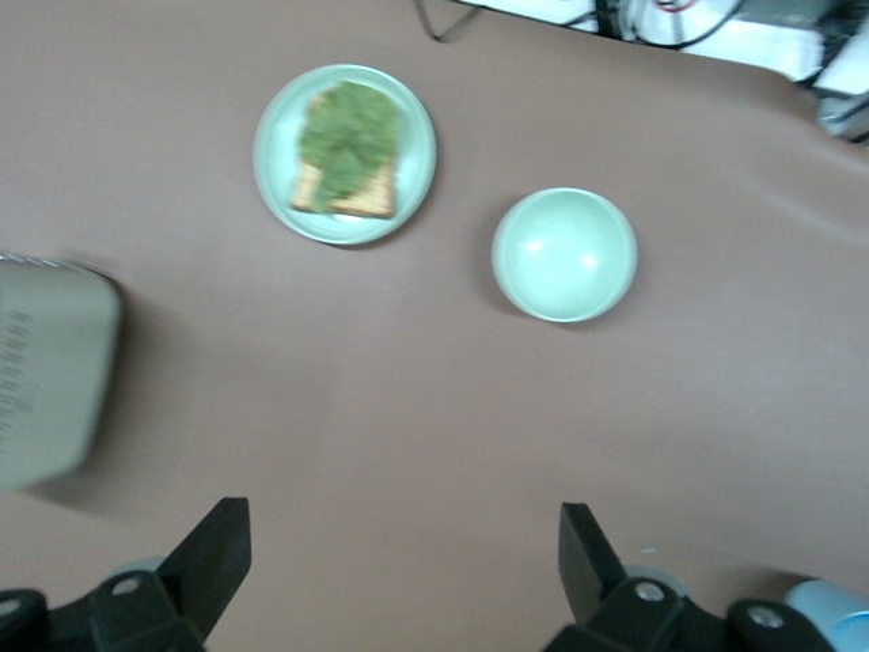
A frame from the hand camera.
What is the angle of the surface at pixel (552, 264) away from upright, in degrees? 88°
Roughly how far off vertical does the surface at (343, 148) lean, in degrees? 88°
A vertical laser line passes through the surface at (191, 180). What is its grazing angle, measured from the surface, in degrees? 90°
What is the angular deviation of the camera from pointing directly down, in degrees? 6°
